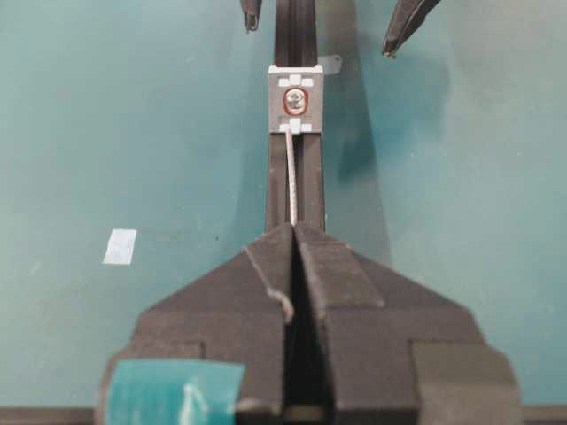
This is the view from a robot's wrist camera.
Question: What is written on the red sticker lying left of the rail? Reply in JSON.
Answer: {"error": "The sticker left of the rail is white, not red, and no writing is visible on it."}

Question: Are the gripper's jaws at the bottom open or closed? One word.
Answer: Closed

Question: Can you tell if the black rail located at (297, 31) is more than 20in away from the camera? Answer yes or no.
Answer: no

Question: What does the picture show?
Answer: A dark gripper reaches over a green surface towards a pale cord that runs along a dark rail from a small metal bracket with a screw in it.

Question: the depth at point (330, 101) (inches)? Digits only.
Answer: 11.4

Question: What distance is point (516, 283) from the camera at (inches)? Digits only.
Answer: 8.5

Question: I wonder if point (351, 165) is further away from the camera than point (318, 273). Answer yes or no.
Answer: yes

